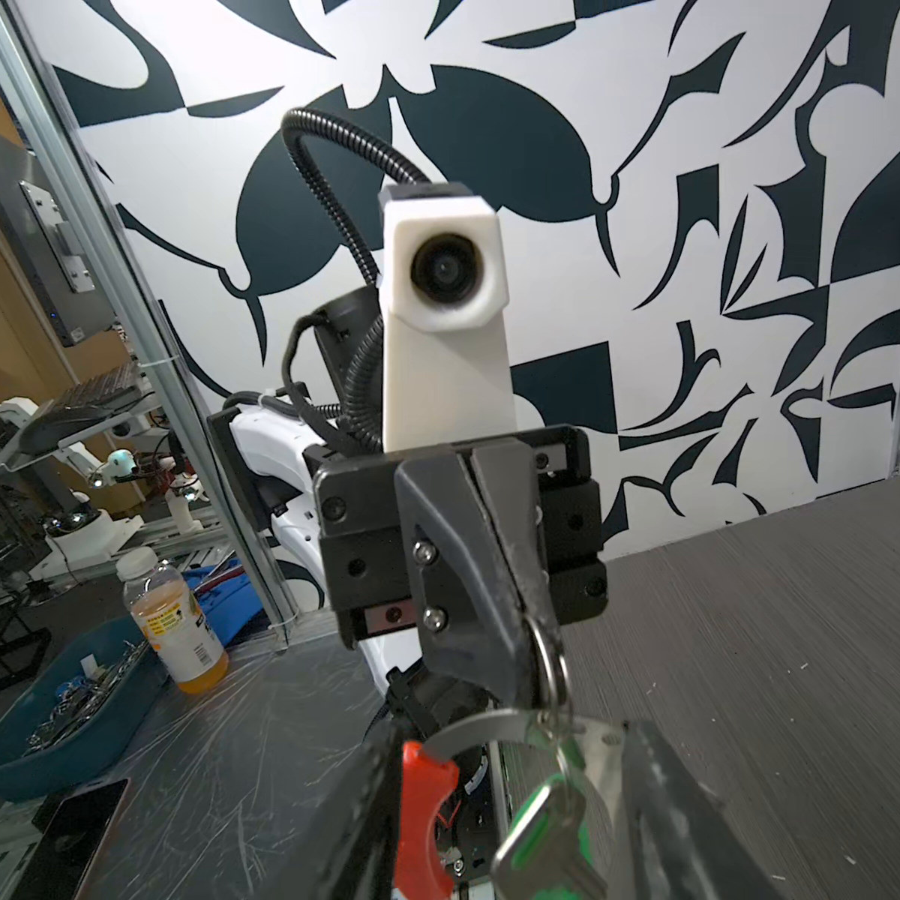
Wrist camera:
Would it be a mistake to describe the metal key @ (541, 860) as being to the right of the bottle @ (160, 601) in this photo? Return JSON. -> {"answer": "no"}
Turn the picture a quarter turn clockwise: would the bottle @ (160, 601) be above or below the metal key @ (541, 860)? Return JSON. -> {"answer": "above"}
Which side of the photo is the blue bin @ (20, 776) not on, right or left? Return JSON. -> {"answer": "right"}
